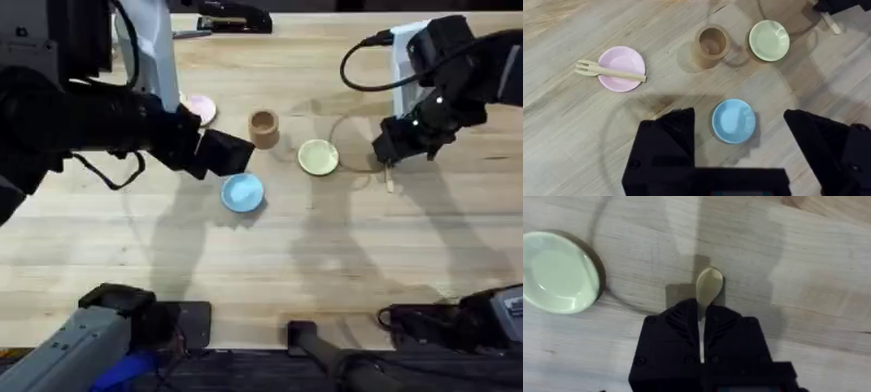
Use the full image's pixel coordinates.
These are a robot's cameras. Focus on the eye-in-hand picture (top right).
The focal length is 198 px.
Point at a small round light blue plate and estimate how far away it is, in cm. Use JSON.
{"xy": [734, 121], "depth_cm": 35.8}
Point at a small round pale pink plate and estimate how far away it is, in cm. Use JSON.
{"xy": [621, 68], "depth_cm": 34.1}
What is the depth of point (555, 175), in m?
0.319
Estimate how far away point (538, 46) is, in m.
0.333
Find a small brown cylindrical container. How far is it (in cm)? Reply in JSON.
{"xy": [712, 44], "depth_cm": 35.9}
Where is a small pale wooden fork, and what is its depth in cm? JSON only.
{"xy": [609, 72], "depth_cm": 32.7}
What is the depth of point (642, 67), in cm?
34.1
